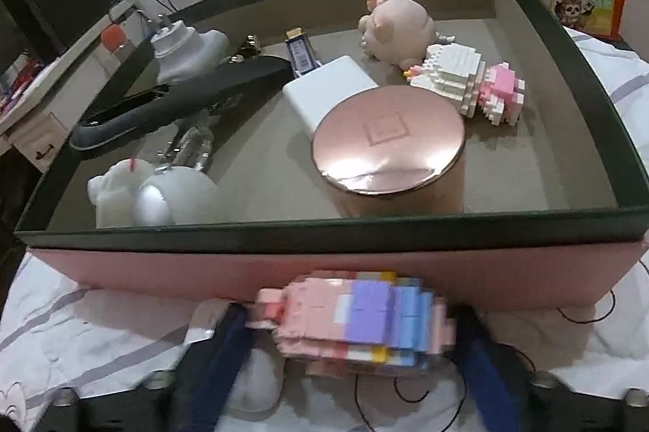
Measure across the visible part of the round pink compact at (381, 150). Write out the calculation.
Real size ~ 4.3 cm
Edges: (312, 151), (462, 149)
Apparent size = sqrt((462 - 312)**2 + (151 - 149)**2) = 150 px
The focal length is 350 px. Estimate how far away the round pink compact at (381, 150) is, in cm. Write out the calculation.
Distance from the camera = focal length * real size / apparent size = 350 * 4.3 / 150 = 10.0 cm
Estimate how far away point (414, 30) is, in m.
0.17
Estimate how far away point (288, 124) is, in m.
0.20
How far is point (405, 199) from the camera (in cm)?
9.1
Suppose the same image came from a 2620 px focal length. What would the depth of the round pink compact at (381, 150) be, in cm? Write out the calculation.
Distance from the camera = focal length * real size / apparent size = 2620 * 4.3 / 150 = 75.1 cm
